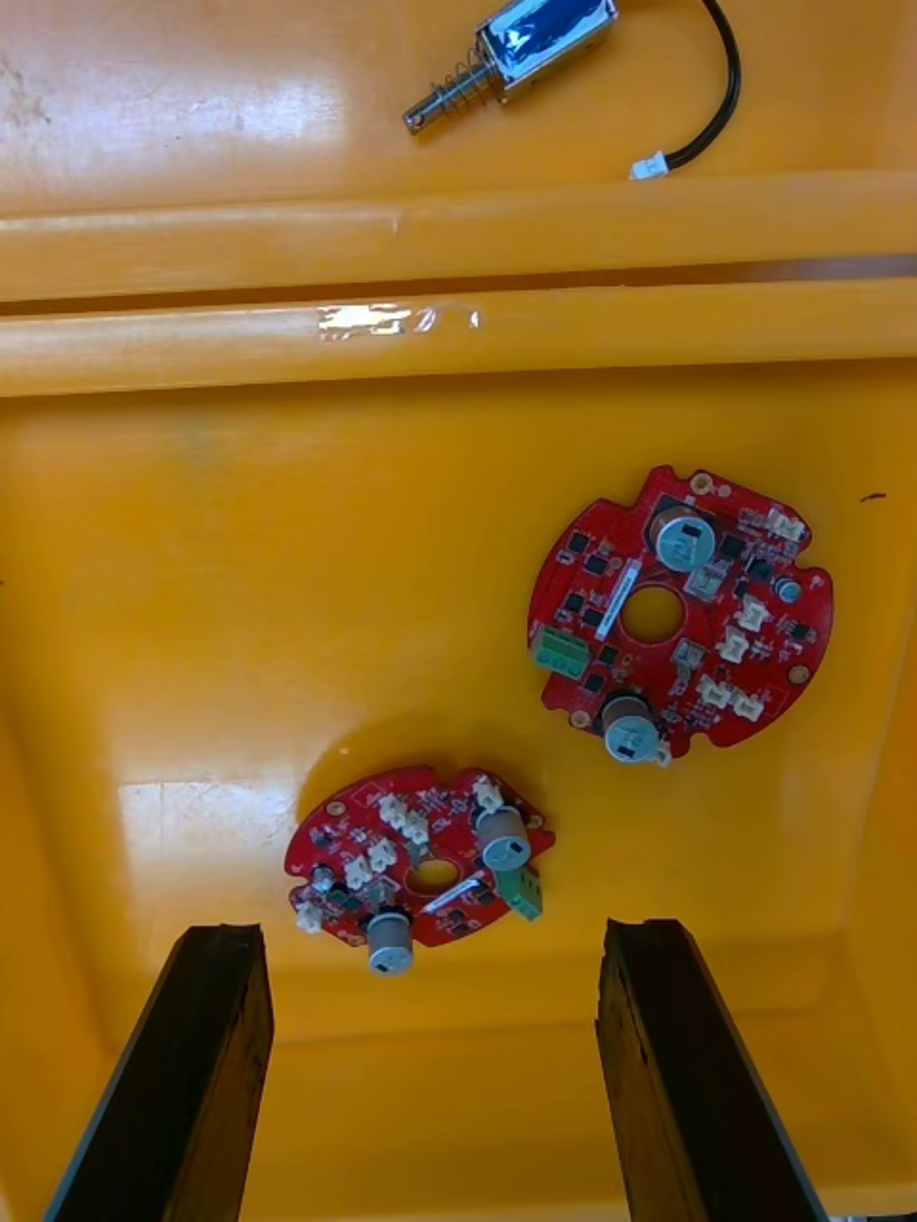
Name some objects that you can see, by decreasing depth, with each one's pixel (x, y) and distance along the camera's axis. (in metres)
- red circuit board: [344, 827]; 0.250 m
- red circuit board: [753, 634]; 0.229 m
- yellow plastic bin: [306, 400]; 0.212 m

